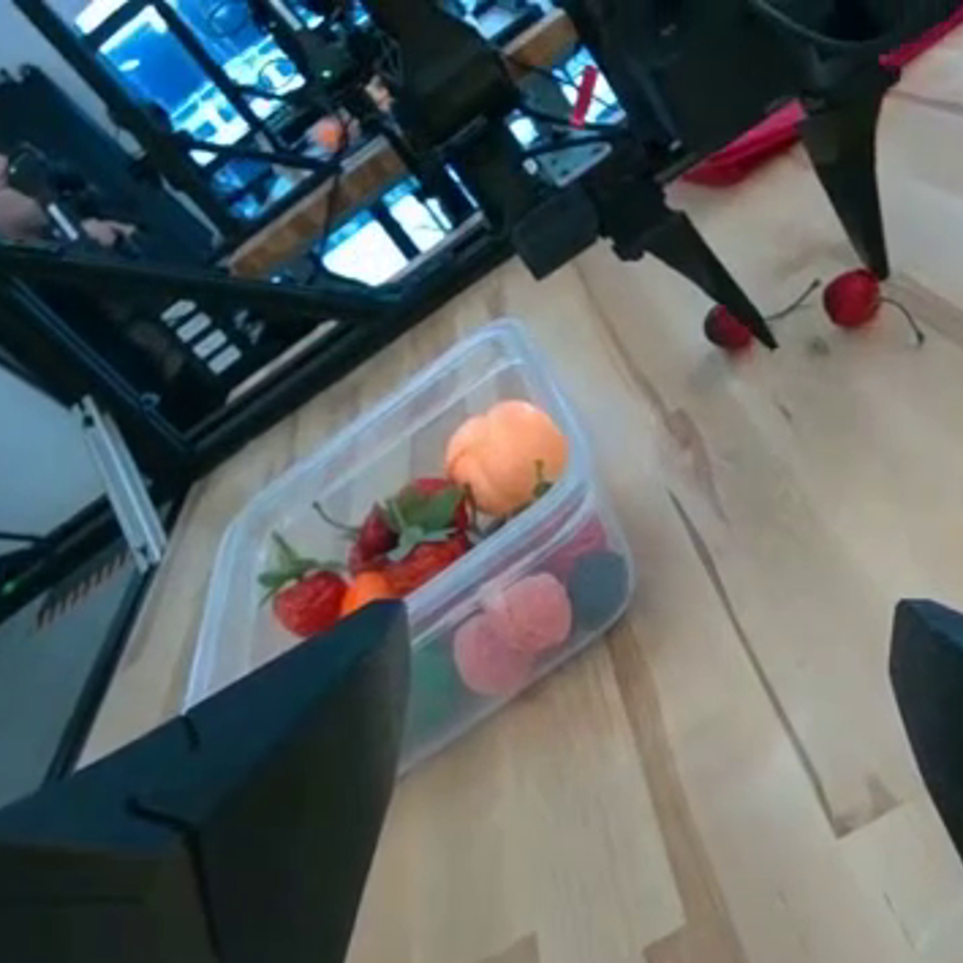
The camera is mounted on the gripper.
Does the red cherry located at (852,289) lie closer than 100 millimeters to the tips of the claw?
no
